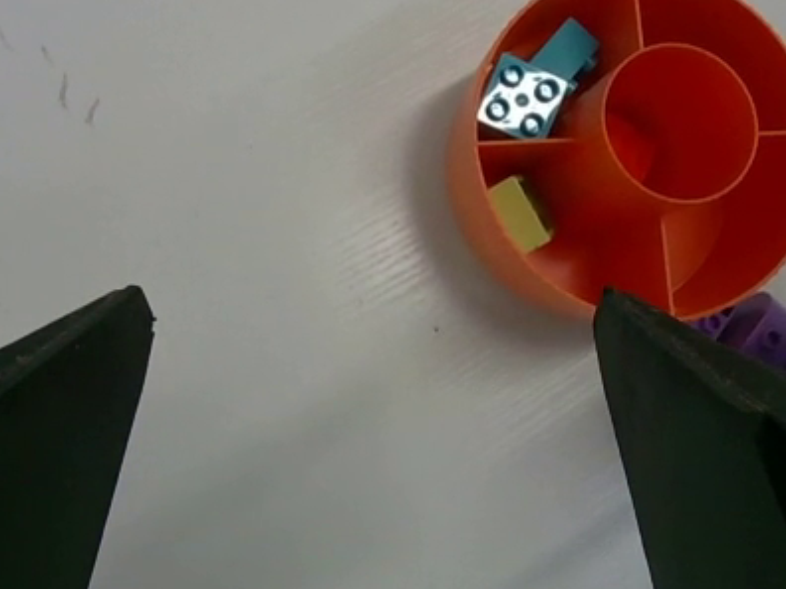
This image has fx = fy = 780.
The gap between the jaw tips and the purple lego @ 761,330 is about 28.2 cm.
